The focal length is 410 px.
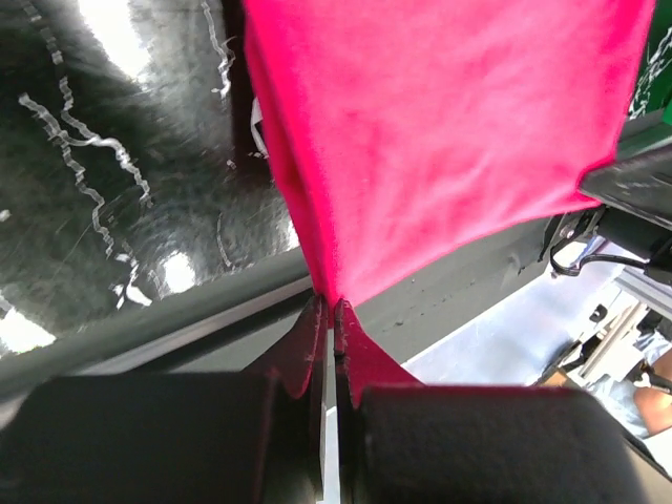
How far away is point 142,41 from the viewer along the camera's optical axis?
11.0 centimetres

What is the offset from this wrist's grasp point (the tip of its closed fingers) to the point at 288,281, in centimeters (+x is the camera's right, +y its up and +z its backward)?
(-2.3, 0.6, -5.5)

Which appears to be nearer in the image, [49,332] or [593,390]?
[49,332]

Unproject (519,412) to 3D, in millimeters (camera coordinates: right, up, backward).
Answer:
(14, -12, -32)

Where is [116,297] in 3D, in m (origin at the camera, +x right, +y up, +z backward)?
(-0.081, -0.015, -0.149)

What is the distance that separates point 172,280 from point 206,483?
0.143 metres

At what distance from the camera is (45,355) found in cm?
14.5

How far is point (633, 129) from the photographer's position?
0.376 m

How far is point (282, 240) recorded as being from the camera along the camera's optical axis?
18.5 cm

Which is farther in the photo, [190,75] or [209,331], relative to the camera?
[209,331]

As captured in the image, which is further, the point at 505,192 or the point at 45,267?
the point at 505,192

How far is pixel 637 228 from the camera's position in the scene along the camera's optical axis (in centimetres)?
38.0

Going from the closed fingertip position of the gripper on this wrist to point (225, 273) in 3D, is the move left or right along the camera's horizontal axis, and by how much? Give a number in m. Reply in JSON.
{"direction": "left", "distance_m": 0.046}

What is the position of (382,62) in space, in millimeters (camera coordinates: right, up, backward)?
(16, 71, -148)

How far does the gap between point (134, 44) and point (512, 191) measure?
0.606 feet

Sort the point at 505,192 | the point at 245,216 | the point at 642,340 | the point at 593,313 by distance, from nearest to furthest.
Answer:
the point at 245,216, the point at 505,192, the point at 593,313, the point at 642,340

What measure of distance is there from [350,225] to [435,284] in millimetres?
155

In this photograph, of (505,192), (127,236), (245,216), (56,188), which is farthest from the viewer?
(505,192)

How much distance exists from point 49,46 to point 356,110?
0.304 feet

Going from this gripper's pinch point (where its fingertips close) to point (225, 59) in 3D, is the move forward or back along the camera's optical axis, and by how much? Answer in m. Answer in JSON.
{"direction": "back", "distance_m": 0.023}

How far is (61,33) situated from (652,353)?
1615 millimetres

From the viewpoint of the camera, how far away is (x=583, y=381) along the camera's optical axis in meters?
1.383

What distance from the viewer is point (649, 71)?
0.322 m

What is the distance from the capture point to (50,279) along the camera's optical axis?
0.131m

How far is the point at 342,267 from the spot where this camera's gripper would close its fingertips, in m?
0.020

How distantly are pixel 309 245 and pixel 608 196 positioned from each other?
198 millimetres

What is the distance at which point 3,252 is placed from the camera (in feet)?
0.390
